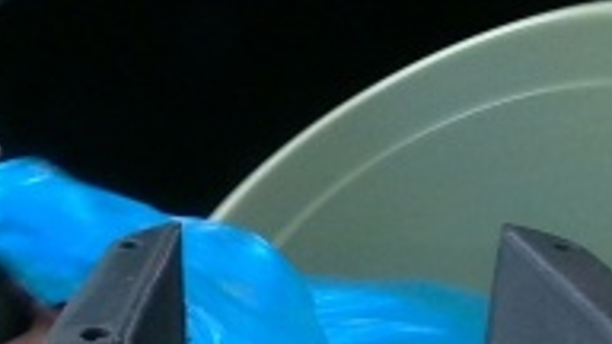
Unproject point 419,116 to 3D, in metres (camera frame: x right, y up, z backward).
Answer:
(0.053, 0.026, -0.337)

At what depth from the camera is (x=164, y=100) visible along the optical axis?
4.029ft

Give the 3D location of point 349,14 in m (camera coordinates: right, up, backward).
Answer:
(0.076, 0.287, -1.321)

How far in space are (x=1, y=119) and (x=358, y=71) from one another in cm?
64.9

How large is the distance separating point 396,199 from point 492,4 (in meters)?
1.189

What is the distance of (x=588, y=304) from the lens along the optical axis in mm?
80

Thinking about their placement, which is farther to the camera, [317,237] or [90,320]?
[317,237]

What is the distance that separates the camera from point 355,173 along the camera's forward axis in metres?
0.345

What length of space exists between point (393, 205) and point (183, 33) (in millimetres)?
948

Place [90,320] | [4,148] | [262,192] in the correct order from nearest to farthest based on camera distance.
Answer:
[90,320] < [262,192] < [4,148]

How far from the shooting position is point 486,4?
1430 millimetres

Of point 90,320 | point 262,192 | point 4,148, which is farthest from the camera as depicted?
point 4,148

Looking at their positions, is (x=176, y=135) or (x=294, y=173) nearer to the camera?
(x=294, y=173)

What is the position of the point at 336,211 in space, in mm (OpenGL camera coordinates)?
(14, -20, -343)

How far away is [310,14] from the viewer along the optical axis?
129.3 cm

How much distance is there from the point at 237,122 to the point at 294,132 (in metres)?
0.115

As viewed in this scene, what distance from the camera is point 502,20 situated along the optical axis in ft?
4.764

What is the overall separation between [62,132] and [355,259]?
0.953 m

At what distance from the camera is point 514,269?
97 millimetres

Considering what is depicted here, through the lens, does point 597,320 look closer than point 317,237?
Yes

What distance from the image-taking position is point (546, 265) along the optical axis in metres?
0.090

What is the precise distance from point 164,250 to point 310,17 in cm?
123.4

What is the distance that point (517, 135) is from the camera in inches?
12.34
